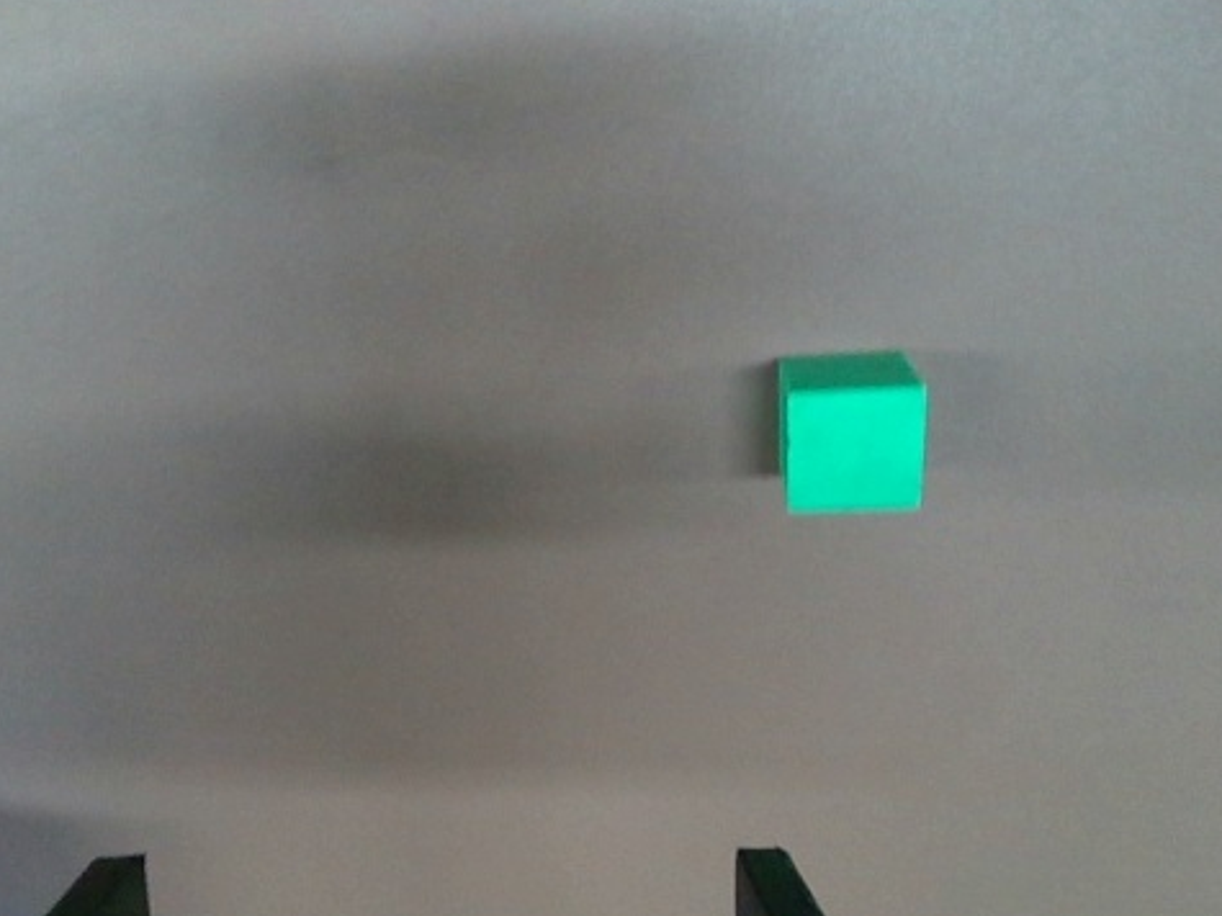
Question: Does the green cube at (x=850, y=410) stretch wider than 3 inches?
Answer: nope

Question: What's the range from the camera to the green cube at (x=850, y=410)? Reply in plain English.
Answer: The range from the camera to the green cube at (x=850, y=410) is 10.3 inches.

